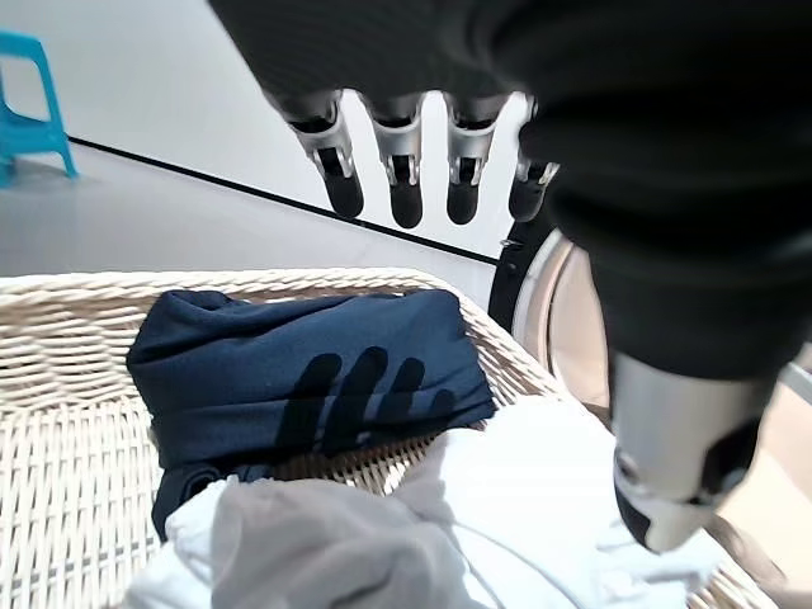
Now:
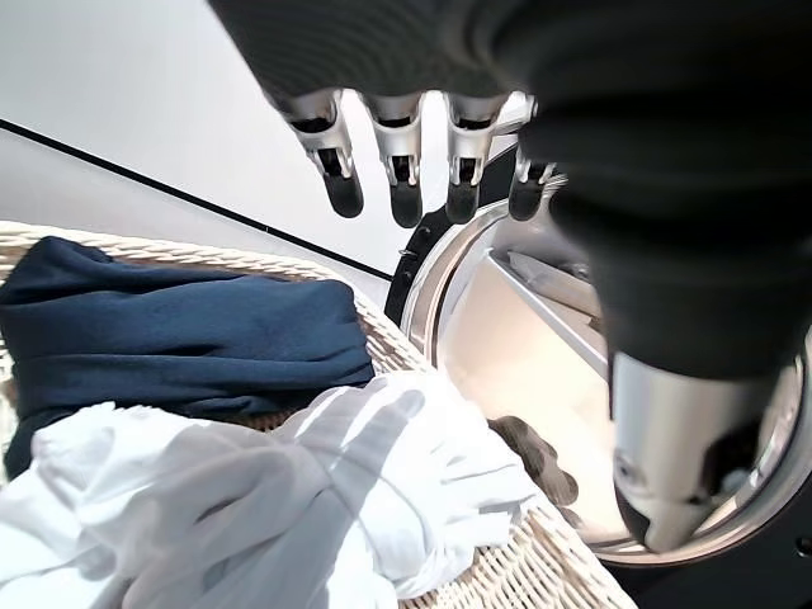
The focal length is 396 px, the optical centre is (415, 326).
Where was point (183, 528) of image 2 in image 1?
out of view
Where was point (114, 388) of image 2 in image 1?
[243, 438]
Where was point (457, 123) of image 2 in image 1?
on the gripper
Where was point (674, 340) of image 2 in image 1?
on the gripper
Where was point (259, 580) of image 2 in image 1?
out of view
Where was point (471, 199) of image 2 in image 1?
on the gripper
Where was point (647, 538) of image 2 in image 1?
on the gripper
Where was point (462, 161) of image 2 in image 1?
on the gripper
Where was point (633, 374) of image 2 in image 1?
on the gripper
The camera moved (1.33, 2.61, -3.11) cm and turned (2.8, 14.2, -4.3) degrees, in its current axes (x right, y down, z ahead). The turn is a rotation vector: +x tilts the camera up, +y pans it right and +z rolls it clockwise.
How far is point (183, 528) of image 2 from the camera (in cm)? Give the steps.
In image 1: out of view, so can't triangulate
Depth ≈ 13.5 cm
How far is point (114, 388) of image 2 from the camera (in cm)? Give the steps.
In image 1: (243, 438)
Lens distortion: small
Without the rotation = (243, 438) rotated by (-2.8, -14.2, 4.3) degrees = (94, 460)
Shift in y = 460 - 388 = 72 px
Pixels from centre = 460 - 326 = 134 px
Depth = (focal length × move down - pixels from centre × move ahead) / shift = (396 × 2.61 - 134 × (-3.11)) / 72 = (1033.56 - (-416.74)) / 72 = 1450.3 / 72 = 20.1 cm
